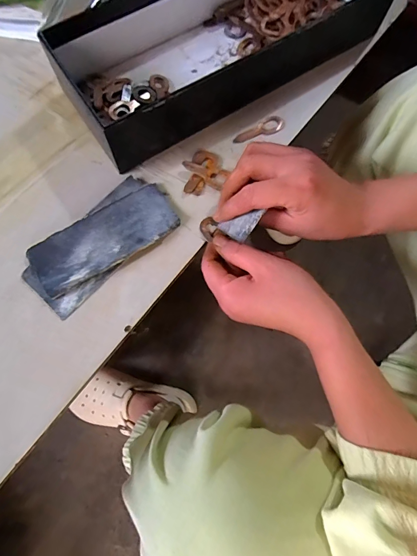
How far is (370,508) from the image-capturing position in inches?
8.73

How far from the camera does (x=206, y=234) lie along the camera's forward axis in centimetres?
32.8

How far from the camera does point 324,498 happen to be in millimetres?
259

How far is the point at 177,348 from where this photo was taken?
0.726 metres

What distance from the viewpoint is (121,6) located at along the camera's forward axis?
32.8 centimetres

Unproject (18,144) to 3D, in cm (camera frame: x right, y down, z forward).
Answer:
(-19.3, -13.6, 35.4)

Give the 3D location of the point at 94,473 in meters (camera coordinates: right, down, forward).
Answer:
(-0.219, 0.373, 0.667)

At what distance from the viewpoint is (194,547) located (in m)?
0.220

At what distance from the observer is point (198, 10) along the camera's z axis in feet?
1.250

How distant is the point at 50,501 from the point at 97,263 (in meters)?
0.582

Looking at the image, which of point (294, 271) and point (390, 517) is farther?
point (294, 271)

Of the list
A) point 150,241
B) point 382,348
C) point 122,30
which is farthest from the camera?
point 382,348

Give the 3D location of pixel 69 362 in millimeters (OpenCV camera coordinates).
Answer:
(-118, 72, 296)

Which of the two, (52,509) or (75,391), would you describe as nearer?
(75,391)

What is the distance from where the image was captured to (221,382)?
0.721 metres

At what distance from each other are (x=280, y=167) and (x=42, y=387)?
27.0 cm

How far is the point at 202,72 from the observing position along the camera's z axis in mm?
378

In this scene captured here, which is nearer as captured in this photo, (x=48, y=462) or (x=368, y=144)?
(x=368, y=144)

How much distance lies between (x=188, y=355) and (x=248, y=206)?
0.491 meters

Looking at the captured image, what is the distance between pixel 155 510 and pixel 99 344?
0.437 feet

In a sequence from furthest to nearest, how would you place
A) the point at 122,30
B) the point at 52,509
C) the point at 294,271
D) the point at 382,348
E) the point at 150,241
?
1. the point at 382,348
2. the point at 52,509
3. the point at 122,30
4. the point at 150,241
5. the point at 294,271

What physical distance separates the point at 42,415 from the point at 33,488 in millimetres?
502

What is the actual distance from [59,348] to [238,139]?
0.868 feet
